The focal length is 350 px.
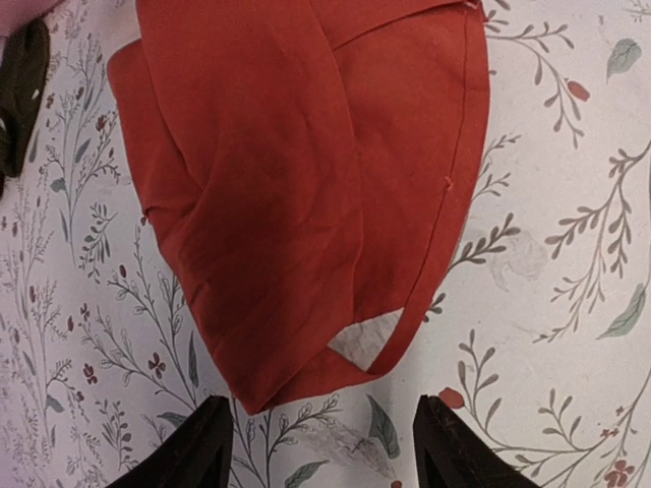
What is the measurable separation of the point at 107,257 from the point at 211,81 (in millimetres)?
123

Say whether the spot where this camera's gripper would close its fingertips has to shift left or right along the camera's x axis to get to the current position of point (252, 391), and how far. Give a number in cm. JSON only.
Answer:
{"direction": "left", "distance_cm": 3.1}

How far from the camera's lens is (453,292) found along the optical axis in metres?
0.121

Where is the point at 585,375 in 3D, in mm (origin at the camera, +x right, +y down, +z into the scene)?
(102, 53, 101)

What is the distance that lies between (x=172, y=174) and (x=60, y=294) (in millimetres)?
155

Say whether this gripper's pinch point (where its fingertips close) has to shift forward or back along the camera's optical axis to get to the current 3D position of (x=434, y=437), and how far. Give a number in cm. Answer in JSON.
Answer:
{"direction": "back", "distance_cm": 1.9}

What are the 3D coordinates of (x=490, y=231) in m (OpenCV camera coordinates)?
(0.061, -0.003, 0.117)

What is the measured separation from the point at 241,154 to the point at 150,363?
5.02 inches

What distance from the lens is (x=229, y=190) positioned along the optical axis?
13.4 centimetres

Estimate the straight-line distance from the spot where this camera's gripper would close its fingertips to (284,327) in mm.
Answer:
47

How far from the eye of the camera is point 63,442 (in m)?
0.216

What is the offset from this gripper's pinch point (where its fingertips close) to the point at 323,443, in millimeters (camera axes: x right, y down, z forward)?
(0, 39, 42)

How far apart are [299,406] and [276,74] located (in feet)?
0.476

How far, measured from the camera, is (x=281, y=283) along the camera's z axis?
13.5 cm

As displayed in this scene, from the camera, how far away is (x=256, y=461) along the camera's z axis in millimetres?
147

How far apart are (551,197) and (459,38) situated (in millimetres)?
74

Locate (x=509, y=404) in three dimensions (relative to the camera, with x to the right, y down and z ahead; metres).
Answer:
(0.072, 0.064, 0.111)

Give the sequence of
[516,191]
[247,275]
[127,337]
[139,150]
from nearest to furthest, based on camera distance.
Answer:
[516,191]
[247,275]
[139,150]
[127,337]

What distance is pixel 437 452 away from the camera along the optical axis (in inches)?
2.87

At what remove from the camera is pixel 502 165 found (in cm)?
11.5

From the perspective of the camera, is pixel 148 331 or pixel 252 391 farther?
pixel 148 331

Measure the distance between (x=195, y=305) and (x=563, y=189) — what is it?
15.3 centimetres

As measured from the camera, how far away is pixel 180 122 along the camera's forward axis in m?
0.147

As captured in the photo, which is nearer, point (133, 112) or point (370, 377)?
point (370, 377)

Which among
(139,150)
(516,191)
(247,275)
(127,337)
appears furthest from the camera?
(127,337)

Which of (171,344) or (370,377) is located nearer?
(370,377)

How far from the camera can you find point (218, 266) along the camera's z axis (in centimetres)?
13.6
